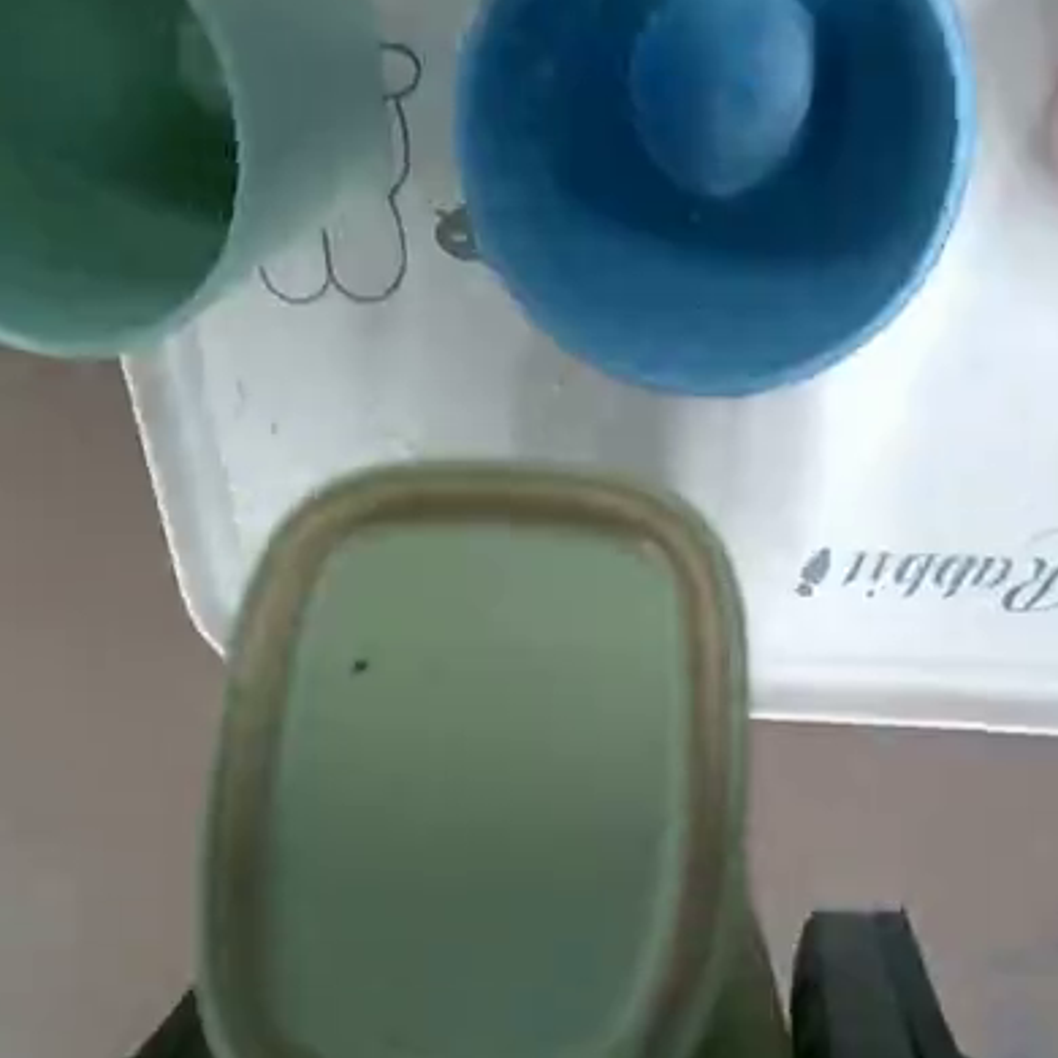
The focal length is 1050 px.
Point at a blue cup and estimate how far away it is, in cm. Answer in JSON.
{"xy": [714, 136], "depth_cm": 24.8}
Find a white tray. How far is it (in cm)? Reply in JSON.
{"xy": [980, 522], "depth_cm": 29.8}
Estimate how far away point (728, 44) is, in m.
0.239
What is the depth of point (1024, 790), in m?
0.347
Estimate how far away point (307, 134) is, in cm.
19.2
